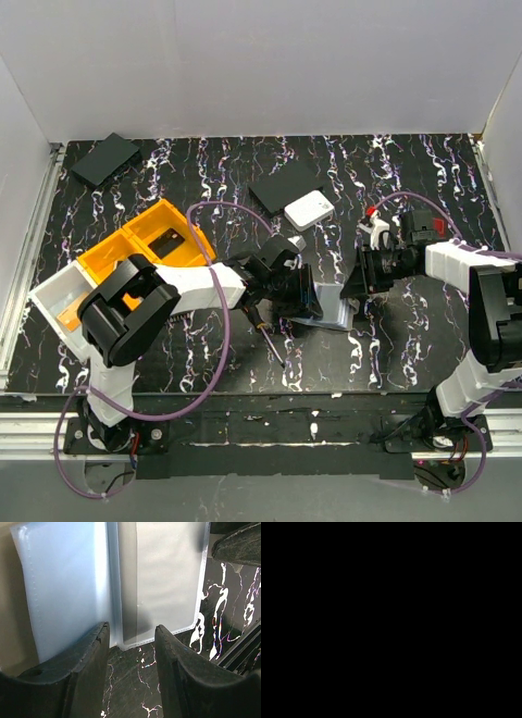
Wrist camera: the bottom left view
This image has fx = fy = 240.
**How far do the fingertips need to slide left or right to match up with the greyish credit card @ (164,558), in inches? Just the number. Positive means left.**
-0.8

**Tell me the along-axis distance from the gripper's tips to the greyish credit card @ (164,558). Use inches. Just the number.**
0.8

